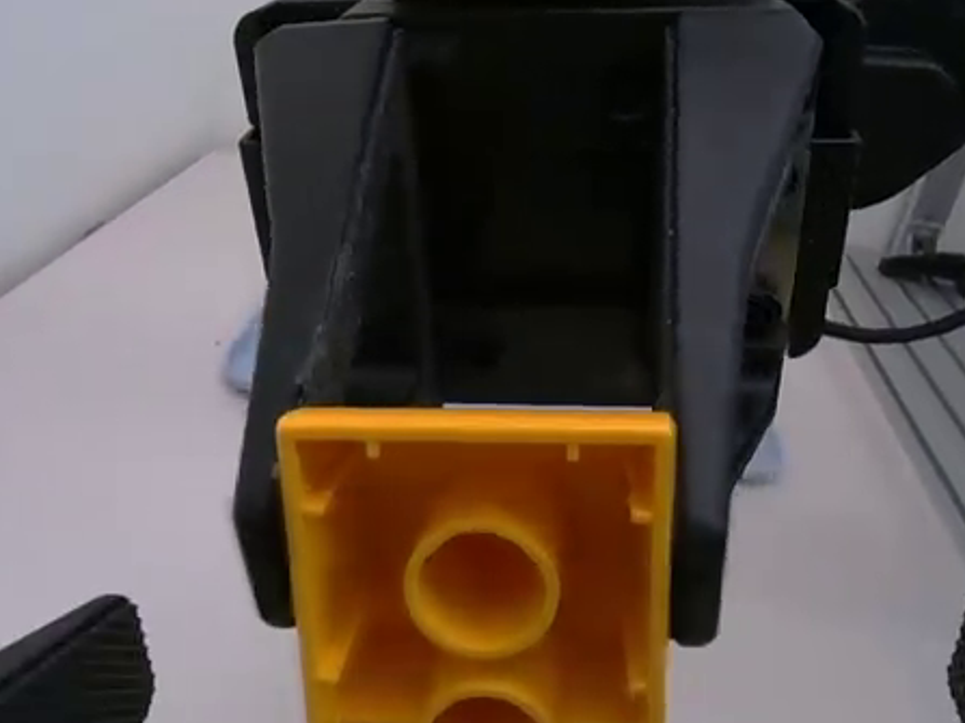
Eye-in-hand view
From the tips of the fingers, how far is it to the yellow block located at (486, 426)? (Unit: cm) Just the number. 4.2
